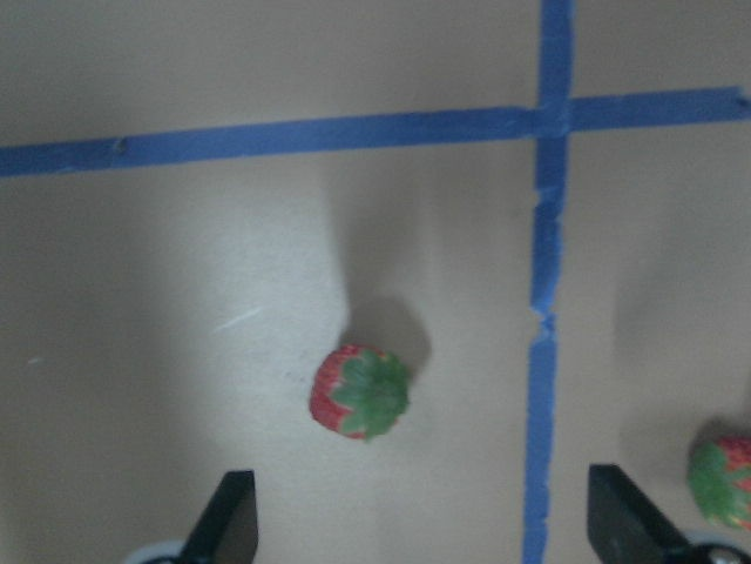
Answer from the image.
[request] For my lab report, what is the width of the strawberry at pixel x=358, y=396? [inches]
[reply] 1.2 inches
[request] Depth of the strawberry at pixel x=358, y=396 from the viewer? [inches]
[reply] 6.6 inches
